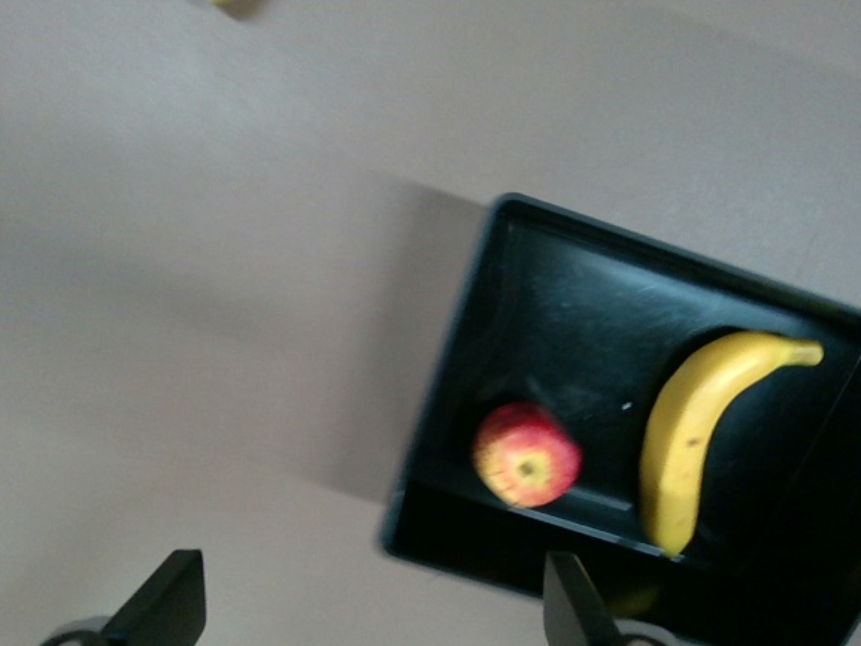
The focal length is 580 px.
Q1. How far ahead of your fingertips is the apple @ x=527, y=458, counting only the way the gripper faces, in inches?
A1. 9.0 in ahead.

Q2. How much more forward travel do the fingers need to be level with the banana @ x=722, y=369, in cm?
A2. Approximately 24.2 cm.

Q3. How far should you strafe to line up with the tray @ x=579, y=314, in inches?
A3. Should be 5.4 in to the right.

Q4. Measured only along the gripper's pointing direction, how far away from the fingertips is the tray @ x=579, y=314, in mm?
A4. That'd be 275 mm.

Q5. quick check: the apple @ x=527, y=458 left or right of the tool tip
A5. Right, I think.

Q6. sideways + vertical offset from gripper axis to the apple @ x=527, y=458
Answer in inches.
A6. Aligning the claw with the apple @ x=527, y=458 in the gripper frame takes 3.5 in to the right and 0.9 in down.

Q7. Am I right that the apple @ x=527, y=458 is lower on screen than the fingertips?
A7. No.

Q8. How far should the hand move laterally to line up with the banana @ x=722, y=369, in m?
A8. For the banana @ x=722, y=369: 0.228 m to the right.

